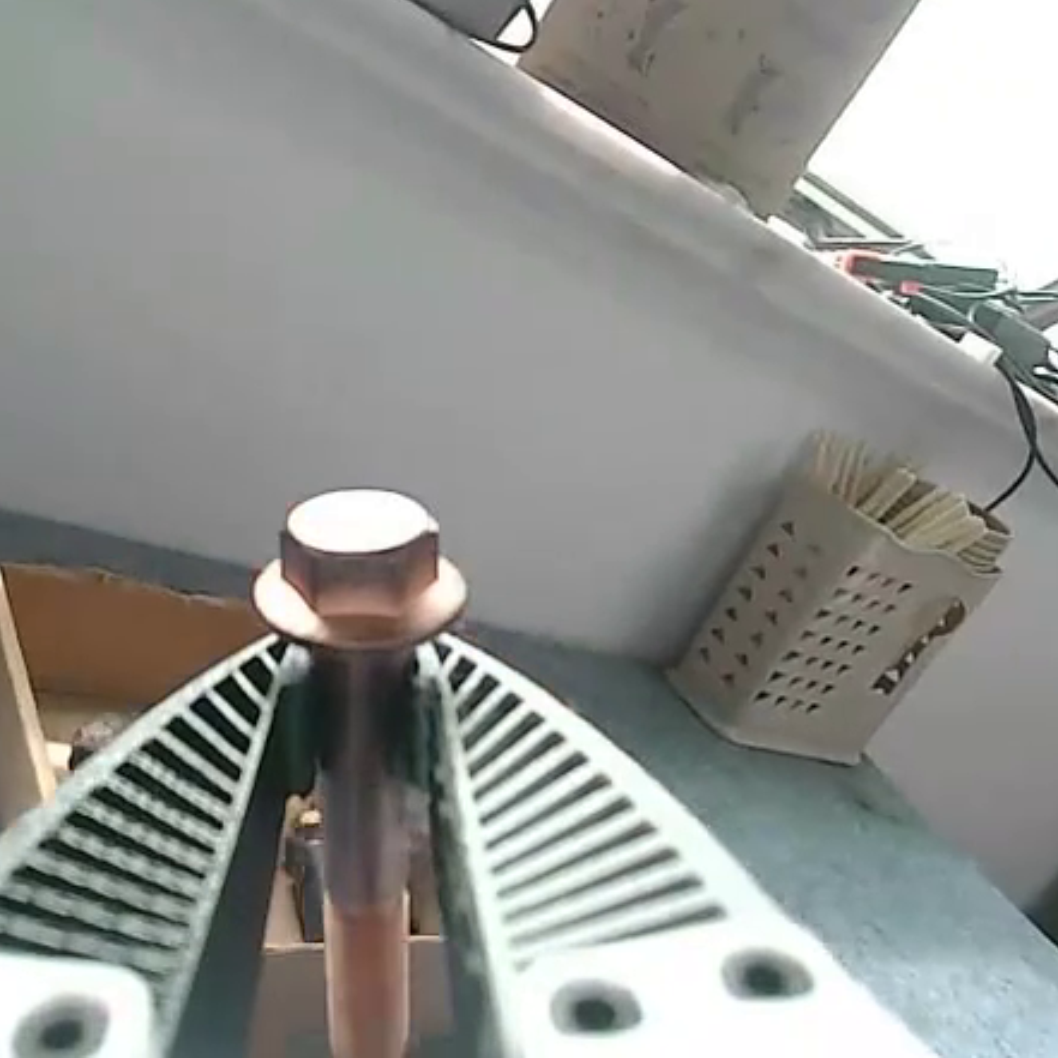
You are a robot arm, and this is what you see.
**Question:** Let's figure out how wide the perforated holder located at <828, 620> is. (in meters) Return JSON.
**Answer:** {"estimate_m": 0.138}

